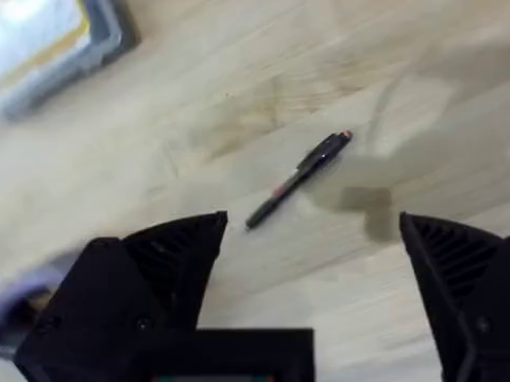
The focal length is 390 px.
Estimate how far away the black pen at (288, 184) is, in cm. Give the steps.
Physical size ≈ 13.2 cm
Edges: (245, 223), (348, 131)
Size in the image = √((348 − 245)² + (223 − 131)²) = 138 px
Depth = focal length × physical size / size in the image = 390 × 13.2 / 138 = 37.3 cm
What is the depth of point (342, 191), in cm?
35.2
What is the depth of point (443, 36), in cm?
31.6
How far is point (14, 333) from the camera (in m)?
0.376
